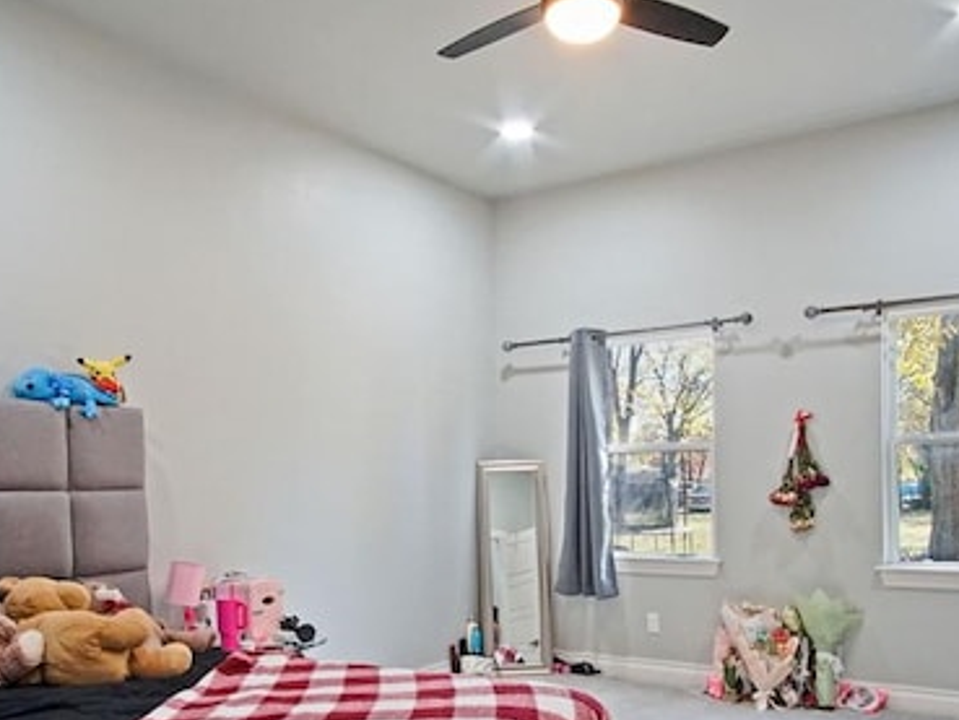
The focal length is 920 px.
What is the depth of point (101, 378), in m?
3.598
